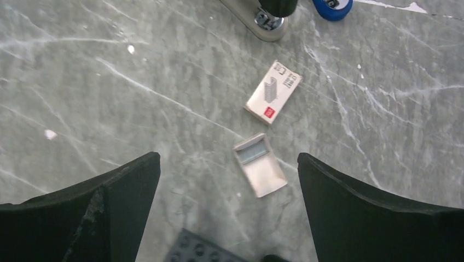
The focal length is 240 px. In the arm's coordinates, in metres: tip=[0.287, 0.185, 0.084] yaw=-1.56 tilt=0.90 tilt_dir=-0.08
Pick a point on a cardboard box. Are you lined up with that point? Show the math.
Cardboard box: at (280, 80)
Spot straight below the gripper: (222, 150)
Error right in the picture ≈ 0.054 m
Error up in the picture ≈ 0.065 m
Picture right, in the arm's axes = (cos(yaw), sin(yaw)) = (cos(-1.56), sin(-1.56)) = (0.011, -1.000)
Picture up, in the arm's axes = (-sin(yaw), cos(yaw)) = (1.000, 0.011)
Move = error right × picture right + error up × picture up = 0.054 × (0.011, -1.000) + 0.065 × (1.000, 0.011) = (0.066, -0.053) m
Goal = tip + move = (0.287, 0.185) + (0.066, -0.053) = (0.353, 0.132) m
Length of the move = √(0.066² + (-0.053)²) = 0.085 m
Lined up (within 0.02 m)? 0.085 ≥ 0.02, so no
